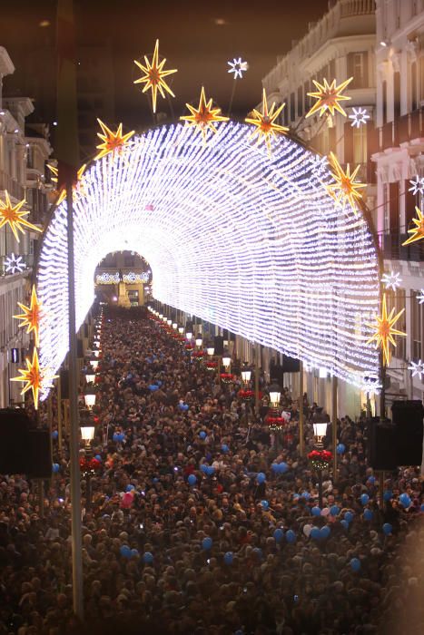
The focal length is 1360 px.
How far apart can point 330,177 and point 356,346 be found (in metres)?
4.38

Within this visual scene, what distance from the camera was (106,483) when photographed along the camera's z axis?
23.7 m

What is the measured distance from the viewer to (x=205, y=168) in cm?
3606

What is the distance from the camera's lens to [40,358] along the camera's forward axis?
891 inches

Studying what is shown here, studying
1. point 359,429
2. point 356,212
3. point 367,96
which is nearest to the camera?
point 356,212

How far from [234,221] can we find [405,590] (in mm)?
29940

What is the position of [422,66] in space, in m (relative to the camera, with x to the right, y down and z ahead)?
(4.70, -5.60, 30.42)

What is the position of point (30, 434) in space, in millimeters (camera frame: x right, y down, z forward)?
(-2497, 1604, 18750)

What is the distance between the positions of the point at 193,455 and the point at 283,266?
1195cm

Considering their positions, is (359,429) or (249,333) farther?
(249,333)

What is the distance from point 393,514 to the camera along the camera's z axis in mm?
19844

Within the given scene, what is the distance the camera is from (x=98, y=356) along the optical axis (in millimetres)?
48094

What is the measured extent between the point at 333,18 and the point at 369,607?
100 ft

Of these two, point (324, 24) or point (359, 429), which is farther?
point (324, 24)

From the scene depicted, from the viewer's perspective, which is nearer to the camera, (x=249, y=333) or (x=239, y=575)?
(x=239, y=575)

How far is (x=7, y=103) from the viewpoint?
179 ft

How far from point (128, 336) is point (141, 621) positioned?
204 ft

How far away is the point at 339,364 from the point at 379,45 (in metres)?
9.17

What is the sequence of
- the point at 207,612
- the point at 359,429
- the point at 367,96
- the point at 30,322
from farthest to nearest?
the point at 367,96, the point at 359,429, the point at 30,322, the point at 207,612

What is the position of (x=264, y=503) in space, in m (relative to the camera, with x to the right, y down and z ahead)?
(0.81, 2.88, 21.02)

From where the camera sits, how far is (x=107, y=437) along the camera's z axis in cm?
3244

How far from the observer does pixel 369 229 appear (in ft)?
72.0

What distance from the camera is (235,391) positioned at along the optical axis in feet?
137
